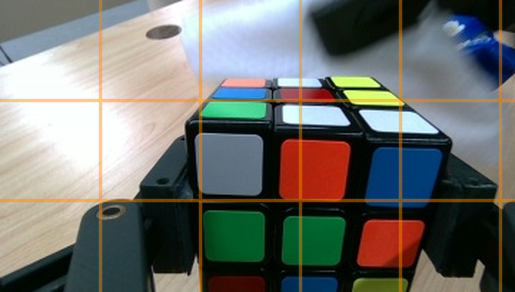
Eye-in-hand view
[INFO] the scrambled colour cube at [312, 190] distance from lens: 0.070 meters
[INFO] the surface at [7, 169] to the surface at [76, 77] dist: 0.140 meters
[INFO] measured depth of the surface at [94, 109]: 0.305 meters
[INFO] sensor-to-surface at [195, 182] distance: 0.073 meters
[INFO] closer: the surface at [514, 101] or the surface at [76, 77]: the surface at [514, 101]
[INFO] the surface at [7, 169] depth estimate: 0.250 meters
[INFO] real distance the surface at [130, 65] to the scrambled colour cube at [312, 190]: 0.355 meters
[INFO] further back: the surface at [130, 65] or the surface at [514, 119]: the surface at [130, 65]
